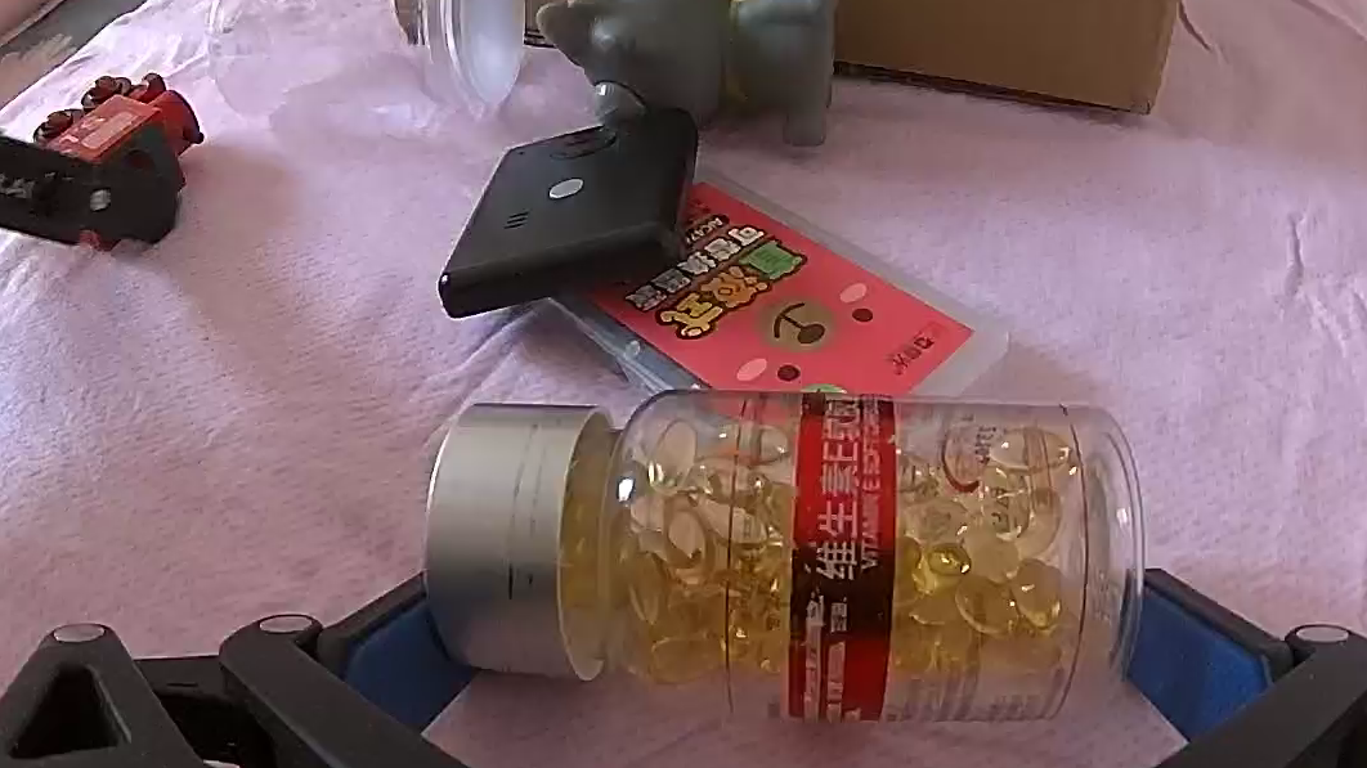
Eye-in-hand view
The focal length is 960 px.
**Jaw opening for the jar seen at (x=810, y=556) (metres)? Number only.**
0.040

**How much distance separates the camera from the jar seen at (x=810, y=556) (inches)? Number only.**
4.2

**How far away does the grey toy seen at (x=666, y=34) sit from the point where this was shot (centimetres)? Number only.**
22.0

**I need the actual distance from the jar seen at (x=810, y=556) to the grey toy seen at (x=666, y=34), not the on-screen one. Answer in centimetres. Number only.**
15.4

